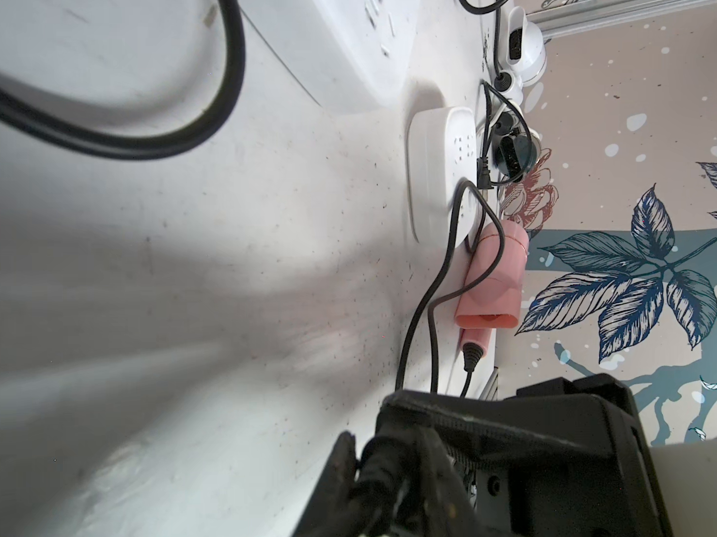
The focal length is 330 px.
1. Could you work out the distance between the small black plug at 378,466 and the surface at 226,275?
71 mm
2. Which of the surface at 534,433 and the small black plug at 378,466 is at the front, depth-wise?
the small black plug at 378,466
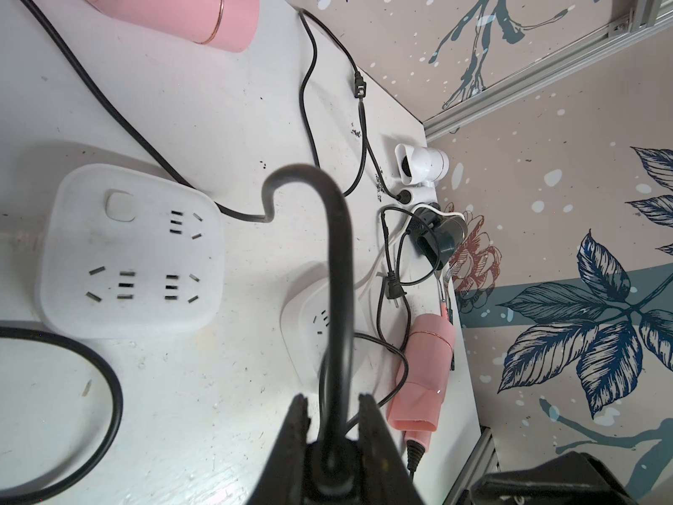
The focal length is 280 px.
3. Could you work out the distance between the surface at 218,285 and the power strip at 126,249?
61 mm
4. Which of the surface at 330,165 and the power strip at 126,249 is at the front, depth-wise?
the power strip at 126,249
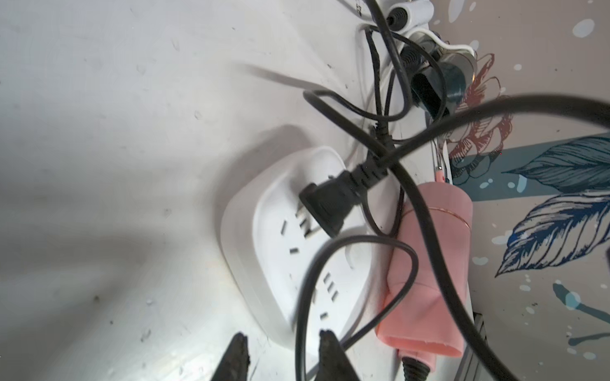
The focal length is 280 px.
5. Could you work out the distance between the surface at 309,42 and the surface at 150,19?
131 mm
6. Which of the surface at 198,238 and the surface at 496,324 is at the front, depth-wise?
the surface at 198,238
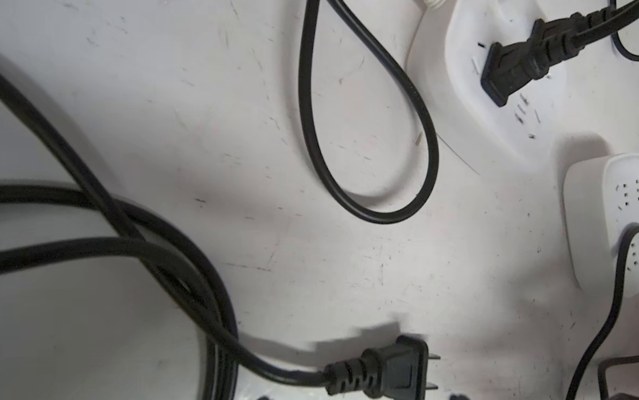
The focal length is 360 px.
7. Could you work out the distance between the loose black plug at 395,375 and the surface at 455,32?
146 mm
